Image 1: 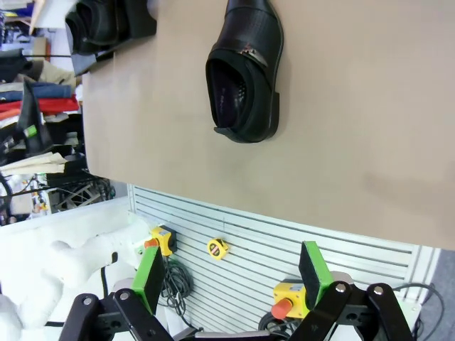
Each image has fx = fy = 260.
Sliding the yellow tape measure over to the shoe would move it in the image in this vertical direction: up.
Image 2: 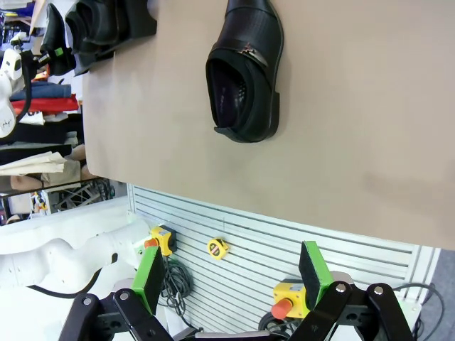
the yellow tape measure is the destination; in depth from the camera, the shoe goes farther
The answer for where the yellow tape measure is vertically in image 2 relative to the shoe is down.
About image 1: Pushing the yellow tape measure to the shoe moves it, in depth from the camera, closer
